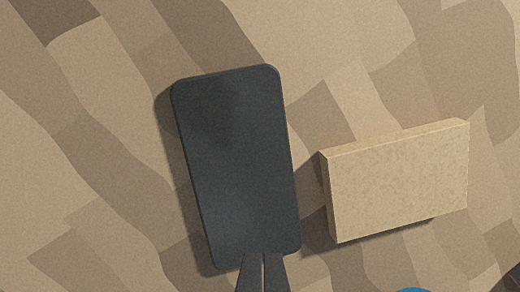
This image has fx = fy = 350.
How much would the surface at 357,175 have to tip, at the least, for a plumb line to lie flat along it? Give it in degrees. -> 90 degrees
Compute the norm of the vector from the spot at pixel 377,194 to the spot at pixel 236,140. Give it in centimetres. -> 11.6 cm
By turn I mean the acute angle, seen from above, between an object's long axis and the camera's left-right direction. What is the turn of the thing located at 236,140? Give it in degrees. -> 81 degrees
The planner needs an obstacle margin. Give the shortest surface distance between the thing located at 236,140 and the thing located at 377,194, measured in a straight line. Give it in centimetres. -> 2.3 cm
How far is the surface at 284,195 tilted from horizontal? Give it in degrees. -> 0 degrees
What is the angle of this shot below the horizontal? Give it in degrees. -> 68 degrees
